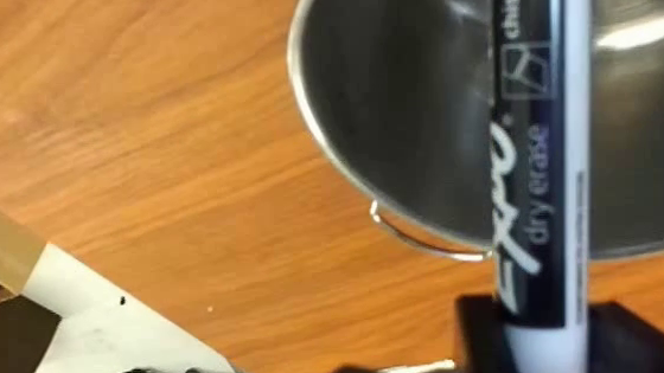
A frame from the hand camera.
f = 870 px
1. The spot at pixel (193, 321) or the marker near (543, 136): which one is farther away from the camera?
The spot at pixel (193, 321).
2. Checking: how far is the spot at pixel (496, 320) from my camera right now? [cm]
15.2 cm.
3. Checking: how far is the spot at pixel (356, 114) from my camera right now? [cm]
20.3 cm.
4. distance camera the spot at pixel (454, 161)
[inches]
8.5 in.
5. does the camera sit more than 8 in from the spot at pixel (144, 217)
Yes.
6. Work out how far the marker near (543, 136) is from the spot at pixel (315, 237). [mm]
222 mm.
